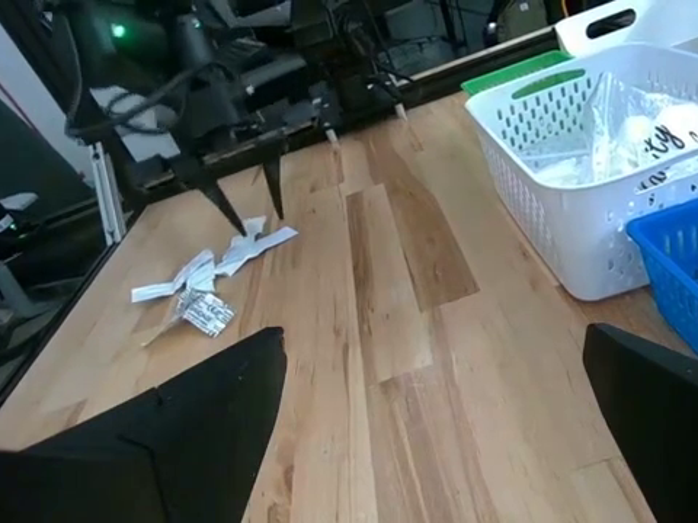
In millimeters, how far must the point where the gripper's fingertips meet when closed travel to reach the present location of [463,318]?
201

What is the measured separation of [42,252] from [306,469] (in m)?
0.75

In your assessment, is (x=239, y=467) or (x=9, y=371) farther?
(x=9, y=371)

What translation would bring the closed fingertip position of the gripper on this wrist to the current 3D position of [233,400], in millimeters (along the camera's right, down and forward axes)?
(-42, 5, -26)

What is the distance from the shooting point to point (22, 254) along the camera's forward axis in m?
0.81

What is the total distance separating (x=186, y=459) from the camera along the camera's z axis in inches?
2.67

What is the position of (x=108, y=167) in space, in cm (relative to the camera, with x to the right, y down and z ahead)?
(-34.0, -13.4, 70.6)

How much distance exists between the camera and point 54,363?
452mm

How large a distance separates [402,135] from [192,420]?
0.58 m

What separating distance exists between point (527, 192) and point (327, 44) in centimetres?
44.6

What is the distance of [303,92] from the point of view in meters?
1.08

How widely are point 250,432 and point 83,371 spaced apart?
399 mm

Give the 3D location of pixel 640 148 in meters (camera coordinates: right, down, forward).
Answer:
(0.158, -0.061, 0.238)

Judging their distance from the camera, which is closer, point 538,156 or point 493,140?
point 493,140

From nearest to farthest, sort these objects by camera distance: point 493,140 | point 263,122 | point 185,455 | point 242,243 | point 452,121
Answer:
point 185,455 → point 493,140 → point 263,122 → point 242,243 → point 452,121

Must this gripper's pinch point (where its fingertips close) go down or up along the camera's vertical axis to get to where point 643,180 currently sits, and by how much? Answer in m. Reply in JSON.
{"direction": "up", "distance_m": 0.058}

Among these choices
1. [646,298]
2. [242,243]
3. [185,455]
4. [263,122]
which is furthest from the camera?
[242,243]

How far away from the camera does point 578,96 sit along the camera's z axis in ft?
1.22

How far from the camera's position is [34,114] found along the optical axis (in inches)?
119.42

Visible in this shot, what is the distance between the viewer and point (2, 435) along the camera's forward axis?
389 millimetres

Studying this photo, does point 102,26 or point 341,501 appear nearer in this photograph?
point 341,501

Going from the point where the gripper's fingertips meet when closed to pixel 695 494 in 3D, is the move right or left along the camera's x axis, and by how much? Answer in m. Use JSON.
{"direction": "right", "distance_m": 0.032}

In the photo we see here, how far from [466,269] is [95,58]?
327mm

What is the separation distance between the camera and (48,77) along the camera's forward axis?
64.4 centimetres

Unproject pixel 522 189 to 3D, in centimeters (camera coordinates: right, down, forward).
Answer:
(10.9, -4.5, 28.4)

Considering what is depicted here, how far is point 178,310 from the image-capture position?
1.375 feet

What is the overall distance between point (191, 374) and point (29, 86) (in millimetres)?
3615
